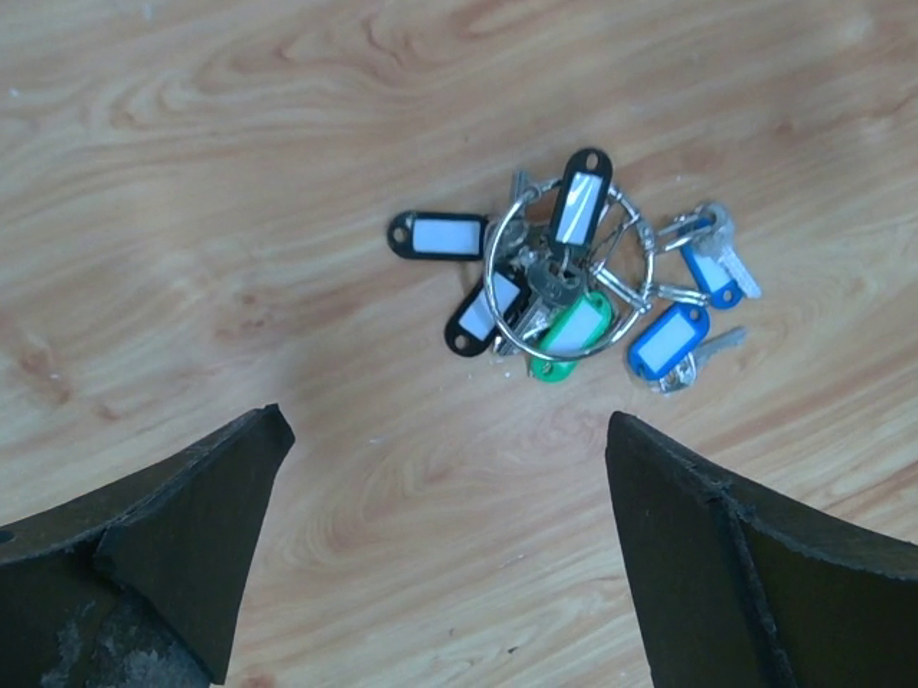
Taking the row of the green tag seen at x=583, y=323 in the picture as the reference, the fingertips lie below it.
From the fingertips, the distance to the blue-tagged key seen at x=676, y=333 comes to 19 centimeters.
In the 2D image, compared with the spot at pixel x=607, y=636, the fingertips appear higher.
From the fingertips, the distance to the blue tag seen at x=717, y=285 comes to 21 centimeters.
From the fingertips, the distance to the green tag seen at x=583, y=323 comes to 16 centimeters.
